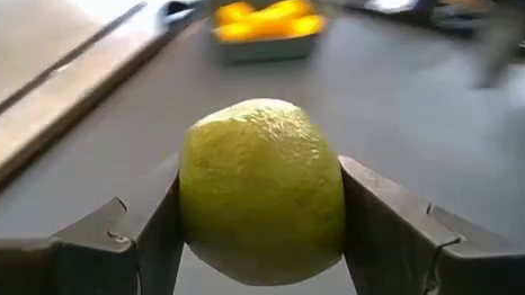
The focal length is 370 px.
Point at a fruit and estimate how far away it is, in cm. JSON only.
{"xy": [260, 182], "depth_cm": 8.3}
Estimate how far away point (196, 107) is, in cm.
52.9
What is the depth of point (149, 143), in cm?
48.6
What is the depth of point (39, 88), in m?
2.068
